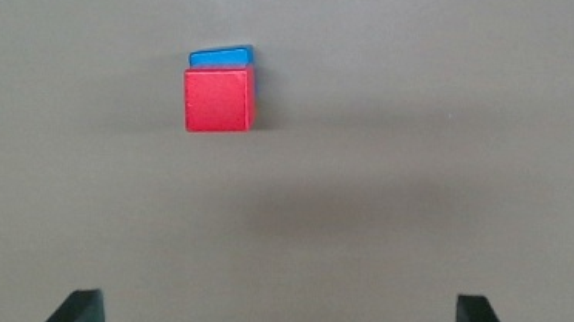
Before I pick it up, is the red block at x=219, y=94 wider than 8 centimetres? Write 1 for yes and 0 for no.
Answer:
0
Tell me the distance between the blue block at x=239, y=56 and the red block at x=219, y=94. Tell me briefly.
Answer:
Estimated: 6.0 centimetres.
